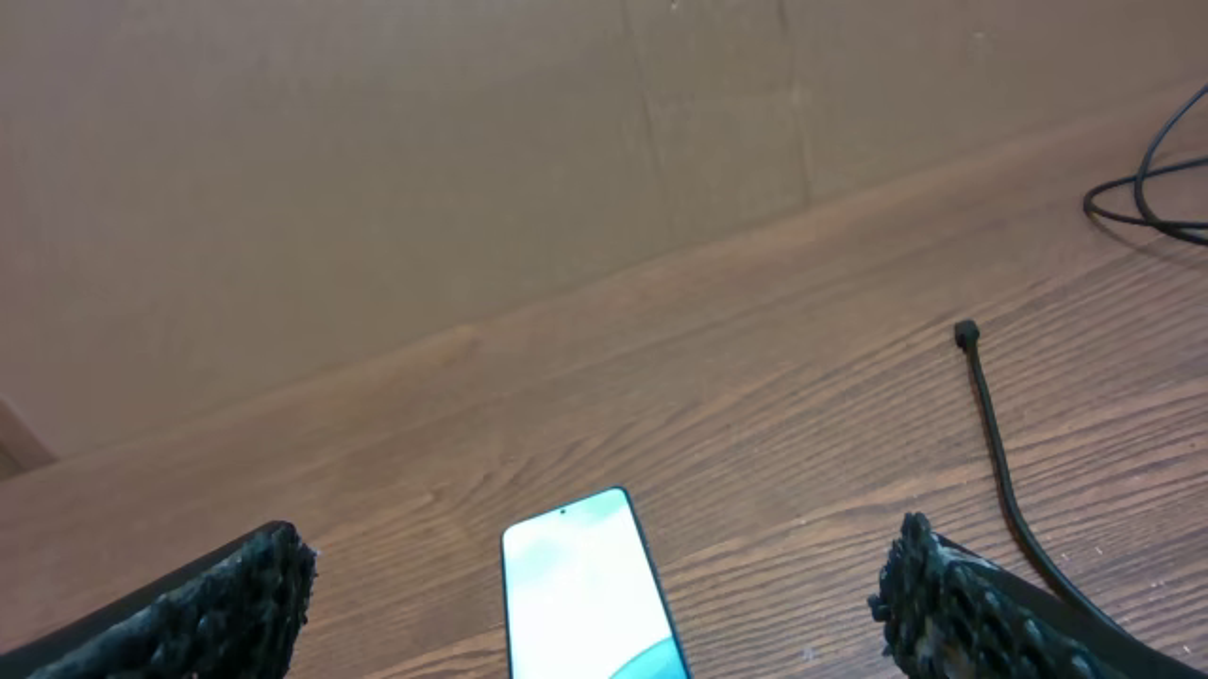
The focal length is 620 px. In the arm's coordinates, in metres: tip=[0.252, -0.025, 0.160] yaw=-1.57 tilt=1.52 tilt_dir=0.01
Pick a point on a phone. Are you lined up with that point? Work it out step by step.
Phone: pixel (580, 602)
Where the gripper would land, going straight down: below the image
Offset right in the image ~ -0.055 m
Offset up in the image ~ 0.126 m
Image right, in the arm's axes = (cos(yaw), sin(yaw)) = (cos(-1.57), sin(-1.57)) = (0.001, -1.000)
Image up, in the arm's axes = (-sin(yaw), cos(yaw)) = (1.000, 0.001)
Move = offset right * image right + offset up * image up = -0.055 * (0.001, -1.000) + 0.126 * (1.000, 0.001) = (0.126, 0.055) m
Target = tip + move = (0.252, -0.025) + (0.126, 0.055) = (0.378, 0.030) m
Length of the move = sqrt(0.126**2 + 0.055**2) = 0.137 m
Lined up (within 0.02 m)? 0.137 >= 0.02, so no
